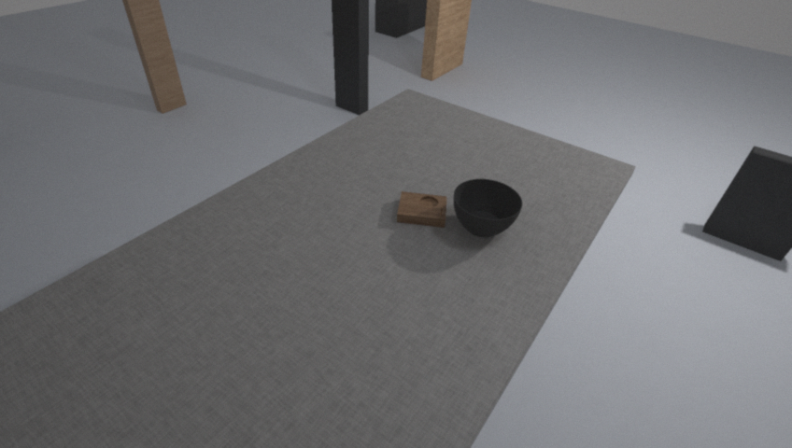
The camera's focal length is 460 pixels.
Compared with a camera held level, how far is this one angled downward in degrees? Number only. 40
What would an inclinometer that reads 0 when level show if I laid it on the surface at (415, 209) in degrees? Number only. 1
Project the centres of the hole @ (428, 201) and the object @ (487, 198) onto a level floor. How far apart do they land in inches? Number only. 5
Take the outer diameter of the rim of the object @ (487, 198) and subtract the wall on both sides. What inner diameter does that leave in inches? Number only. 5
